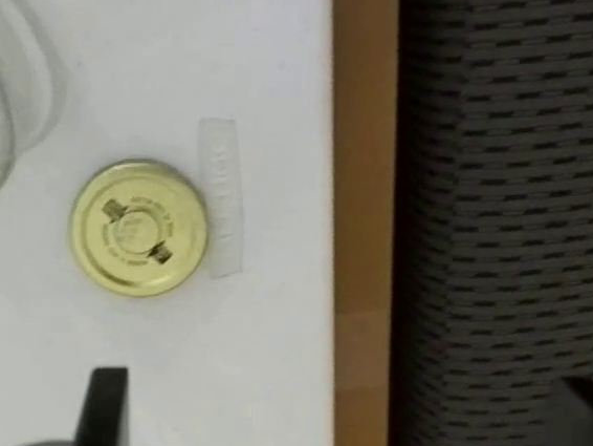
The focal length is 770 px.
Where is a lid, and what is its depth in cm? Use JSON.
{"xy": [138, 230], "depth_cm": 36.3}
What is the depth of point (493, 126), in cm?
41.1
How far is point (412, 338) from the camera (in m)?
0.491
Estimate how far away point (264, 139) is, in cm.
35.6
